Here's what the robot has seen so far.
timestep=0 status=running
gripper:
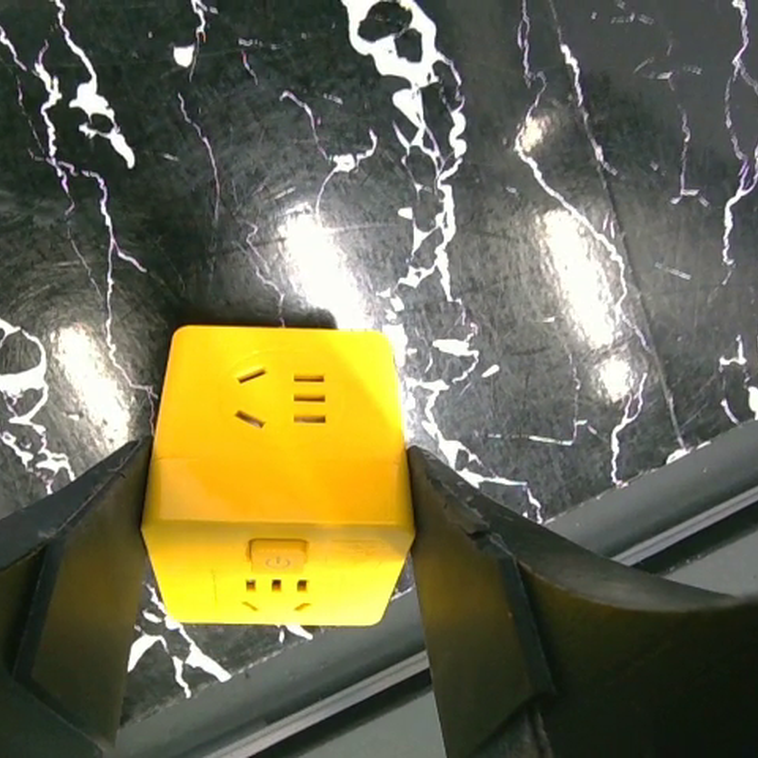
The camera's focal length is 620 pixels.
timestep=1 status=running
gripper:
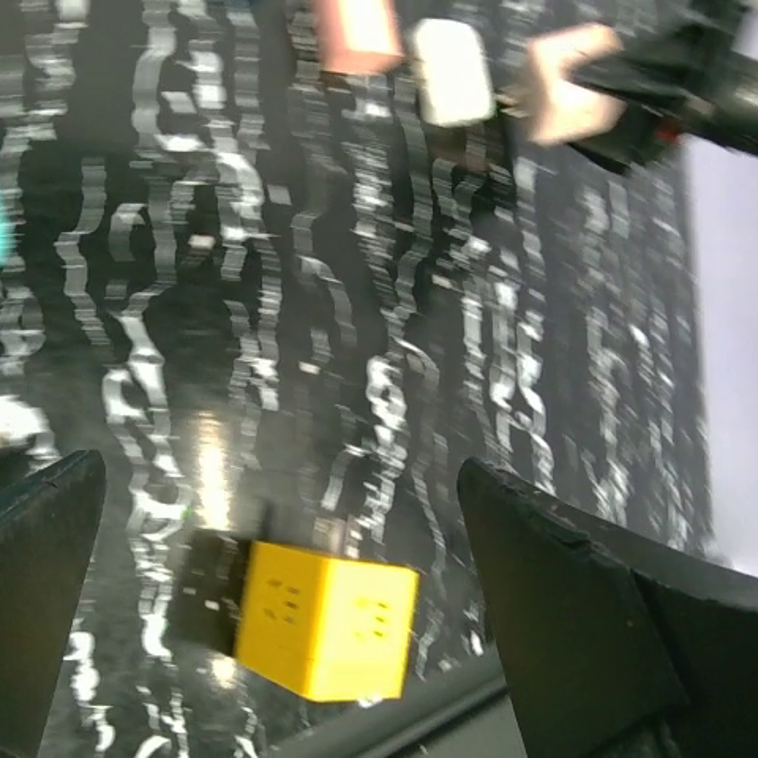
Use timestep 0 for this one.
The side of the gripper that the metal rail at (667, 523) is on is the right.
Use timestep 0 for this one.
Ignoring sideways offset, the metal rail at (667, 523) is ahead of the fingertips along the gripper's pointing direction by 1.3 inches.
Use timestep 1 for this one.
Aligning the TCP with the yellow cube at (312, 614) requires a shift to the right.
